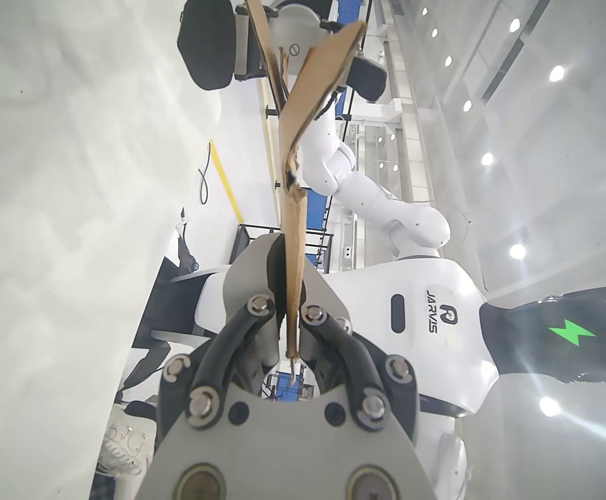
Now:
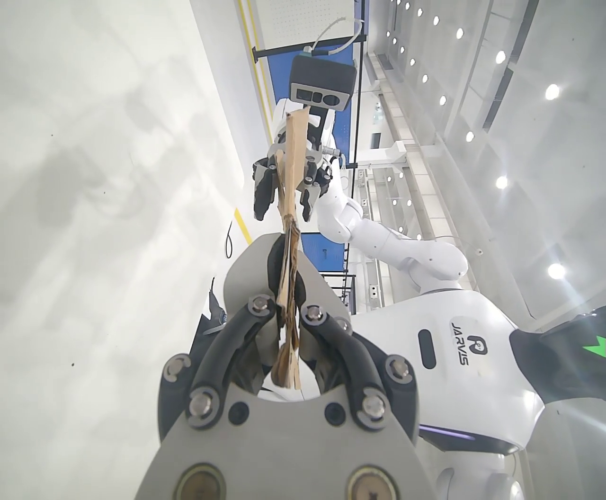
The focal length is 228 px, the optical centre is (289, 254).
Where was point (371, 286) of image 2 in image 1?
[346, 247]
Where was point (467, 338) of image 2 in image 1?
[439, 306]
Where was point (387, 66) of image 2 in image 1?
[398, 11]
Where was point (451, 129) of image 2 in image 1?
[451, 95]
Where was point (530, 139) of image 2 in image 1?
[524, 118]
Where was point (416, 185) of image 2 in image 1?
[406, 149]
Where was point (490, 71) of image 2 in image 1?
[502, 38]
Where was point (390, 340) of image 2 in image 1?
[364, 303]
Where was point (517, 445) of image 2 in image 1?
[469, 411]
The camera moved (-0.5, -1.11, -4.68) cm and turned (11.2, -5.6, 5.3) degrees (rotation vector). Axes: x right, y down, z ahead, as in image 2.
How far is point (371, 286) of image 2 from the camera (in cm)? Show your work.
Match in image 1: (346, 247)
Lens distortion: small
Corrected for the turn = (346, 247) rotated by (-11.2, 5.6, -5.3) degrees = (372, 286)
Disparity in x = 372 - 371 = 1 px, too small to triangulate
Depth ≈ 515.1 cm
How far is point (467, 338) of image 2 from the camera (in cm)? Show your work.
Match in image 1: (439, 306)
Lens distortion: too large to triangulate
Depth ≈ 37.4 cm
